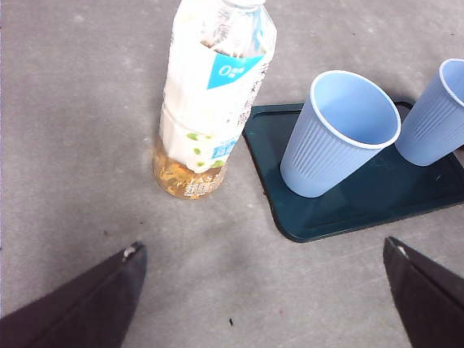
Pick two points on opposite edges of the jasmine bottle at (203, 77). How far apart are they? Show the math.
Actual span ~ 5.9 cm
Edge pixels: (166, 72), (259, 86)
Span in the image = sqrt((259 - 166)**2 + (86 - 72)**2) = 94 px
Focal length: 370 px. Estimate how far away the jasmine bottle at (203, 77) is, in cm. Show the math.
Distance = focal length * actual span / span in the image = 370 * 5.9 / 94 = 23.2 cm
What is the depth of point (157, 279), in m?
0.292
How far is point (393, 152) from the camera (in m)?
0.444
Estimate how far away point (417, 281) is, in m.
0.098
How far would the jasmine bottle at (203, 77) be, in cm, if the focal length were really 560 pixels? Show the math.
Distance = focal length * actual span / span in the image = 560 * 5.9 / 94 = 35.1 cm
